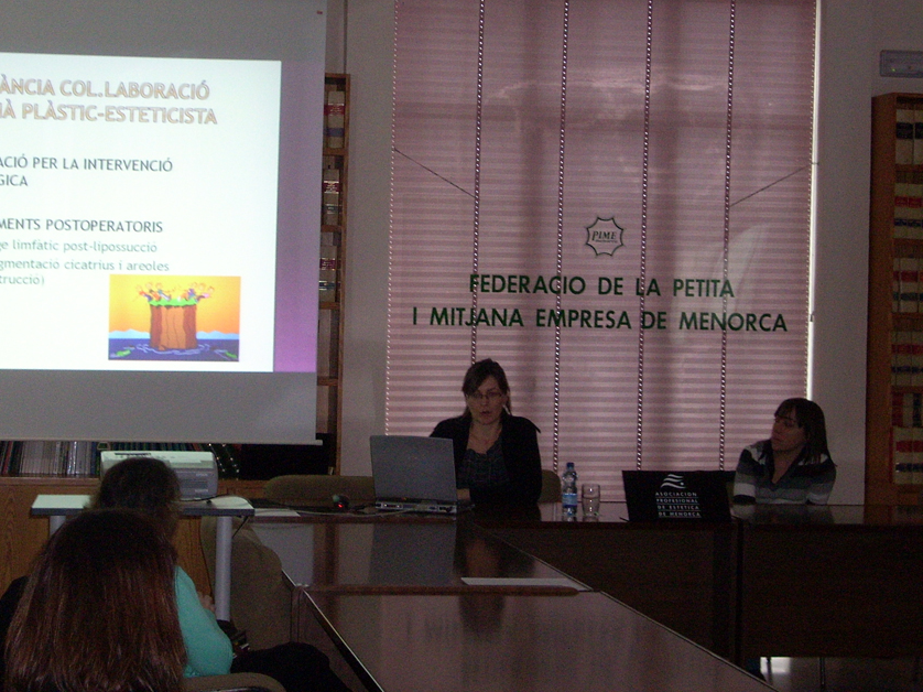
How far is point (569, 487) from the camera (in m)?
7.526
